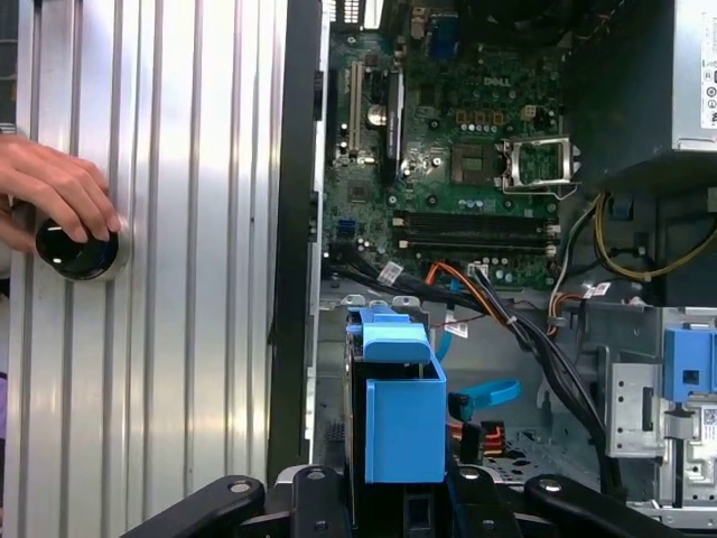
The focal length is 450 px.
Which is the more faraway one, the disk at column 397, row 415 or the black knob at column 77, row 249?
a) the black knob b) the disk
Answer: a) the black knob
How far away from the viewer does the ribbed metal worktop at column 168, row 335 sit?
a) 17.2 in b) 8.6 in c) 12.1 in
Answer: a) 17.2 in
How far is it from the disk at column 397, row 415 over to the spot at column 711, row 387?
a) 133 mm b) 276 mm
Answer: b) 276 mm
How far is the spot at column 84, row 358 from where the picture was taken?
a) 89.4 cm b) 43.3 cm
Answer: b) 43.3 cm
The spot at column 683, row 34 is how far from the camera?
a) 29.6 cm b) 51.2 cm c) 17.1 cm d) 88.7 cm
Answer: a) 29.6 cm
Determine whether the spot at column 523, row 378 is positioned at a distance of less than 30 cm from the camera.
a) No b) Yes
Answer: a) No
